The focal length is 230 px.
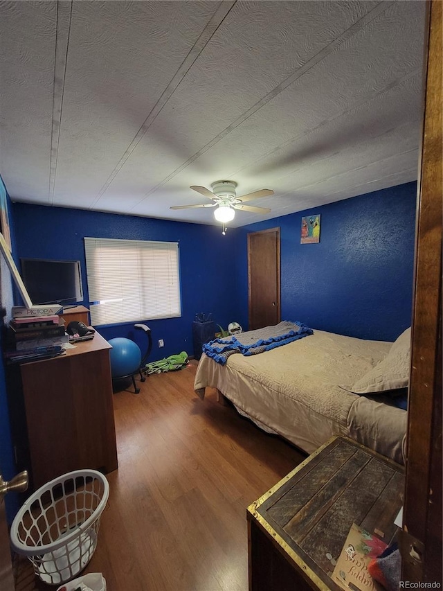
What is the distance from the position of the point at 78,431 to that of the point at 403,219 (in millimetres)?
3630

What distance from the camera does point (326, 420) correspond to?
153 centimetres

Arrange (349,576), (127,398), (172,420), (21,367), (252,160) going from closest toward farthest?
(349,576) → (21,367) → (252,160) → (172,420) → (127,398)

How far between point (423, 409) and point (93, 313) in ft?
11.8

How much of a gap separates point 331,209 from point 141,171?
2.48 metres

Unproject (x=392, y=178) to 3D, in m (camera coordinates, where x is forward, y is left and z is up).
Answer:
(2.39, -1.74, 1.19)

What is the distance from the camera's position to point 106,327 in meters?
3.40

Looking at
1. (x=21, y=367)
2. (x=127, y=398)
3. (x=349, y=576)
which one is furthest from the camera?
(x=127, y=398)

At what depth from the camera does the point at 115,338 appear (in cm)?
322

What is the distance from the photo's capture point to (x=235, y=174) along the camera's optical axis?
212 centimetres

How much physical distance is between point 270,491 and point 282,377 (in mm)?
943

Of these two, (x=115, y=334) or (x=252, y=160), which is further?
(x=115, y=334)

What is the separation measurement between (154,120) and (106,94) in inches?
11.0

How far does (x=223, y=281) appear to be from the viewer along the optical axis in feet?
15.1

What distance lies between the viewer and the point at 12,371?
155cm

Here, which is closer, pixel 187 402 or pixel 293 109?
pixel 293 109

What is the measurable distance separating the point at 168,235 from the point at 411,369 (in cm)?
381

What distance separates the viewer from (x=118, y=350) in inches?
115

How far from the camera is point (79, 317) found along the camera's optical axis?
8.55ft

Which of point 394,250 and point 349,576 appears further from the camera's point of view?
point 394,250

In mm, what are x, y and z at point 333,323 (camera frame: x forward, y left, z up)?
(3297, -1582, -399)

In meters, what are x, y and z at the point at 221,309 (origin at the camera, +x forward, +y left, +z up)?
(4.63, -0.01, -0.27)

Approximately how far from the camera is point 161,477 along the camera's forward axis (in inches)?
68.5
